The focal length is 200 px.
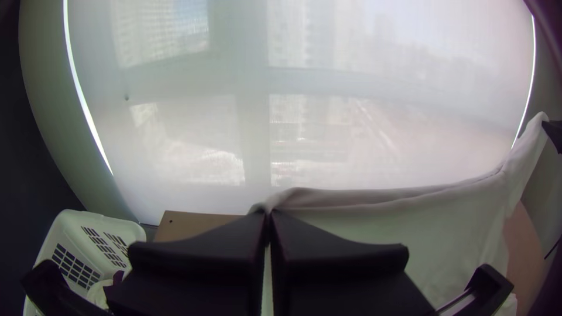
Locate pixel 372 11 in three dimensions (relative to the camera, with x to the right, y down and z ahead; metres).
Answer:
(0.233, -0.332, 0.305)

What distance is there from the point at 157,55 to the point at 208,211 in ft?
1.75

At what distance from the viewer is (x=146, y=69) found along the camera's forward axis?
1.310 feet

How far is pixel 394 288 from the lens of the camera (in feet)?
0.11

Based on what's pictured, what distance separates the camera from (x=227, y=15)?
0.34 metres

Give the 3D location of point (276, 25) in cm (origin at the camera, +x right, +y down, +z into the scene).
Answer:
(1.9, -28.4, 35.1)

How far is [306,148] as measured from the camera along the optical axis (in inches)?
21.24

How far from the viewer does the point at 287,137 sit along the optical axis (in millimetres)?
521

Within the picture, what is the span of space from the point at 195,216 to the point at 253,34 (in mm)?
391

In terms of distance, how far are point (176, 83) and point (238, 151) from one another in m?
0.25

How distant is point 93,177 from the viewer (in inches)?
24.94

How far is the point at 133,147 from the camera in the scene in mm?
540

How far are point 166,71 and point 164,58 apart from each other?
32 mm

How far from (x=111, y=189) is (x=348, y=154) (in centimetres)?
91.2

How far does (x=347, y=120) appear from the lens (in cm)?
48.9

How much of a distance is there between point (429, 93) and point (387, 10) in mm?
269

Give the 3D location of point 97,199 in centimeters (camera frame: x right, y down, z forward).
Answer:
(-83.7, 18.7, 72.4)

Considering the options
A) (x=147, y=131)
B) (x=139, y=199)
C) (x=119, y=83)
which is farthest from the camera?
(x=139, y=199)

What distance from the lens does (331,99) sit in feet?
1.50

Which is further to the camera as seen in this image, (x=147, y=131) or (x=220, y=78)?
(x=147, y=131)

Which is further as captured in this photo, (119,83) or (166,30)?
(119,83)

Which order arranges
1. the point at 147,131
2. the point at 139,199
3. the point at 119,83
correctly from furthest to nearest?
the point at 139,199
the point at 147,131
the point at 119,83
